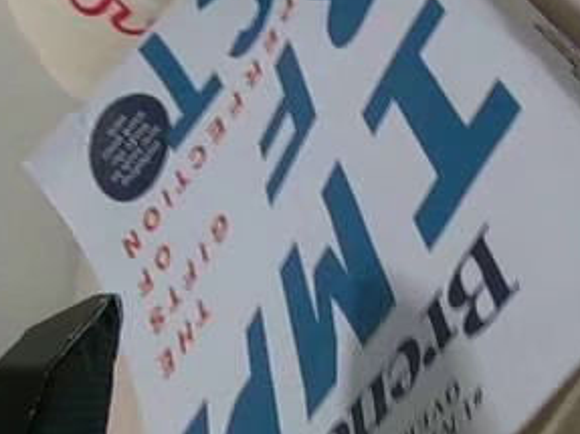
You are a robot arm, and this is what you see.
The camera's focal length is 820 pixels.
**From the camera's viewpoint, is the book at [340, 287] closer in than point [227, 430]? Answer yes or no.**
Yes.

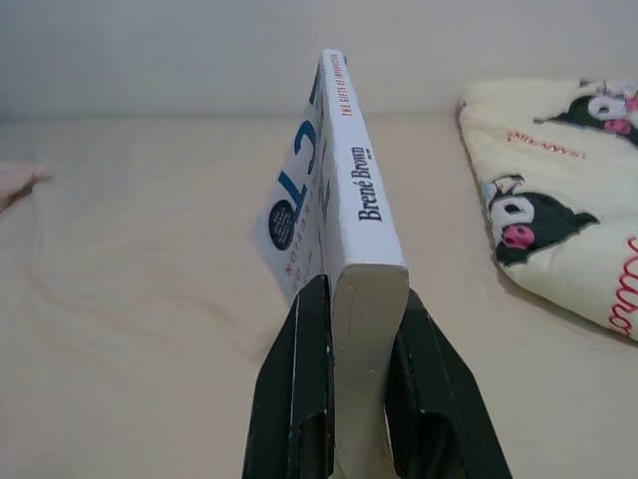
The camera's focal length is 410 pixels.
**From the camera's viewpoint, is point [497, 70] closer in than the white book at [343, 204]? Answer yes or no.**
No.

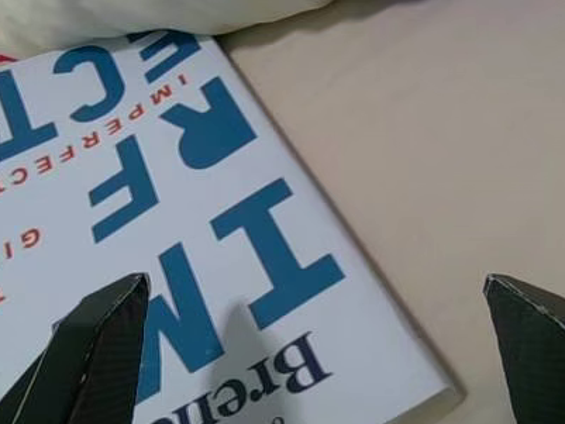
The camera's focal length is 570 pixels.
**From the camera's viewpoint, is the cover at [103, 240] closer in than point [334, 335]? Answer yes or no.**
No.

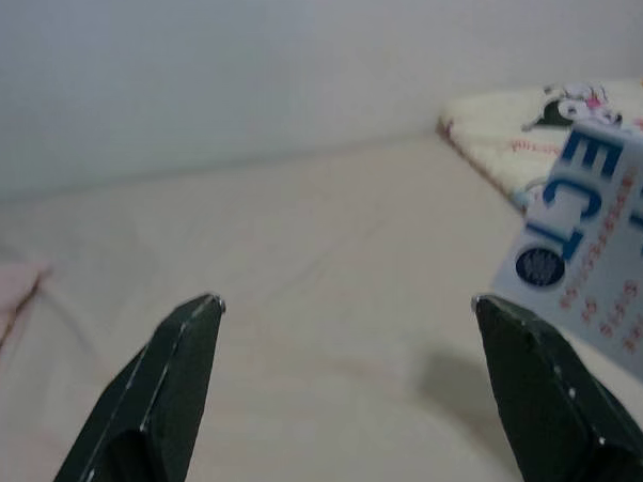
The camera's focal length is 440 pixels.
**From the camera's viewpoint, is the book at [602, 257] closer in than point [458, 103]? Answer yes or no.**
Yes.

